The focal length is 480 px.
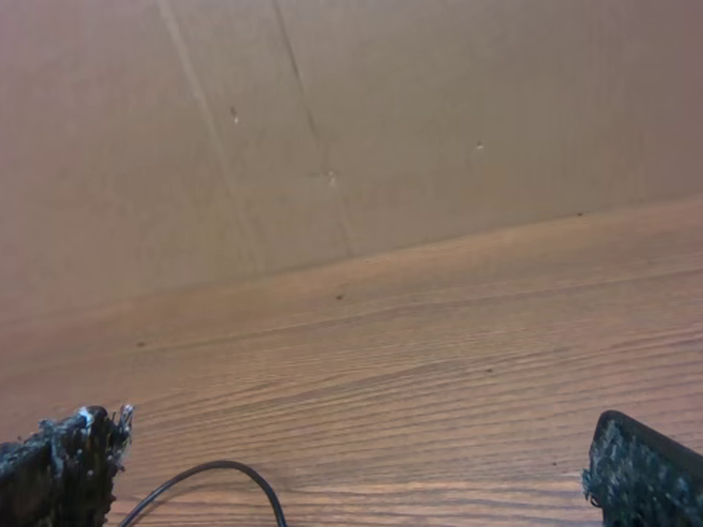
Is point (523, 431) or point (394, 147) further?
point (394, 147)

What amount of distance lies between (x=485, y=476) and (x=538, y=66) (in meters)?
0.434

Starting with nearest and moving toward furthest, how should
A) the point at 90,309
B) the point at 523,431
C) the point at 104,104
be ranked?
the point at 523,431 → the point at 104,104 → the point at 90,309

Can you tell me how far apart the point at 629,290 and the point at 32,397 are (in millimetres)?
660

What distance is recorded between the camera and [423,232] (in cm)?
63.0

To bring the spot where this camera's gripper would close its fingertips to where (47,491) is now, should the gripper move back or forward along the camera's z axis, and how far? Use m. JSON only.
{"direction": "back", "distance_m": 0.021}

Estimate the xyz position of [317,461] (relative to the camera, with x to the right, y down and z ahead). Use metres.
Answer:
(-0.025, 0.145, 0.348)

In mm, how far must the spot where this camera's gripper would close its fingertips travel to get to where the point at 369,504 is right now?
241

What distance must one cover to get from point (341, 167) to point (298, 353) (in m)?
0.255

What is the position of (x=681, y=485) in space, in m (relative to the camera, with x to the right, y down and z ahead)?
(0.049, 0.033, 0.069)

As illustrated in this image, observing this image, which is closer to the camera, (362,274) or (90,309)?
(362,274)

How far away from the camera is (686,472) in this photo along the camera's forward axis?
6.9 cm

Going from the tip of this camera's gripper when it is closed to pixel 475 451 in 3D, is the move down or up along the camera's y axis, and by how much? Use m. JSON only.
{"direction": "down", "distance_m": 0.091}

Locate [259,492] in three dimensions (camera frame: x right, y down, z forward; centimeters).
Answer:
(-6.5, 16.3, 33.9)

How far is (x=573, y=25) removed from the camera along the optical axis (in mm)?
495

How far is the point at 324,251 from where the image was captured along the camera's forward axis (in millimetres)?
674

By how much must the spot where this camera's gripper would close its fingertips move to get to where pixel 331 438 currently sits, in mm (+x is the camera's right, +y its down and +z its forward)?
(-17, 100, 270)

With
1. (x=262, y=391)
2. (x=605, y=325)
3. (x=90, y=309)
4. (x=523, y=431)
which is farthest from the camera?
(x=90, y=309)

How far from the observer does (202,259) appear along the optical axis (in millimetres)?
721

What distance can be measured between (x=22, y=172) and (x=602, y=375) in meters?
0.803

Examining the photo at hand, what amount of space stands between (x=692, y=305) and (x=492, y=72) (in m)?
0.316

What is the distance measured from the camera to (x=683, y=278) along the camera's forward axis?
41.0 centimetres

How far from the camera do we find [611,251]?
486 millimetres

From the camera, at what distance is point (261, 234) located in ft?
2.239

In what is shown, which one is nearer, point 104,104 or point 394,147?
point 394,147

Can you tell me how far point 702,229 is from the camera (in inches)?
18.56

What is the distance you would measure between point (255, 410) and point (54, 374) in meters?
0.349
